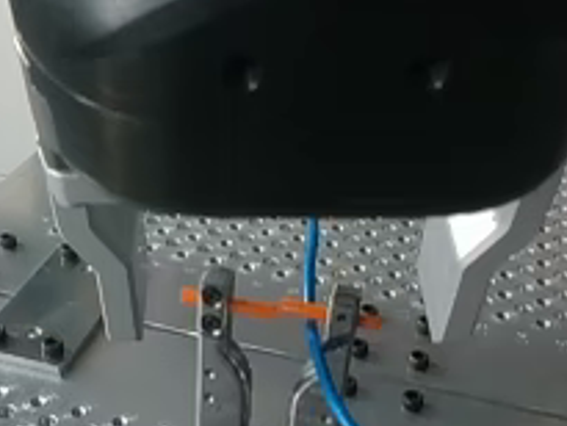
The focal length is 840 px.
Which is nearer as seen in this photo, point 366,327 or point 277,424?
point 277,424

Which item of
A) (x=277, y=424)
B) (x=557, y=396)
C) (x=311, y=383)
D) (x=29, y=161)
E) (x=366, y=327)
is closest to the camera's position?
(x=311, y=383)

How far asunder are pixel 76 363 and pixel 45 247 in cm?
10.8

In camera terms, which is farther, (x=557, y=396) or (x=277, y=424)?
(x=557, y=396)

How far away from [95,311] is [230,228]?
4.65 inches

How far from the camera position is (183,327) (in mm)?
425

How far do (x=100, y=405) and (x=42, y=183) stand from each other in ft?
0.717

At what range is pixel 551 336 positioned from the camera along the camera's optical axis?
43.9 cm

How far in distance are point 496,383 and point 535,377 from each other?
0.065 ft

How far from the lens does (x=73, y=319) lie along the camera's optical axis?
416 millimetres

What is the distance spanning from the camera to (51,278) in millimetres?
447

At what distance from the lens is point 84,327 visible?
0.412 metres

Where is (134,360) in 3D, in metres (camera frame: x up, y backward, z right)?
(-0.072, -0.399, -0.072)

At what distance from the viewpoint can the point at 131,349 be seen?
406mm

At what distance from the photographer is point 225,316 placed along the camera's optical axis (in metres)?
0.172

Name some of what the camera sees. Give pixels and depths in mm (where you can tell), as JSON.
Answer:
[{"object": "orange band", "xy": [258, 308]}, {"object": "metal clip", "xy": [225, 405], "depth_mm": 183}]

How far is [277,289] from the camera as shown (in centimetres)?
46.0

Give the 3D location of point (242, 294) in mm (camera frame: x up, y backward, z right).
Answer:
(-44, -452, -22)
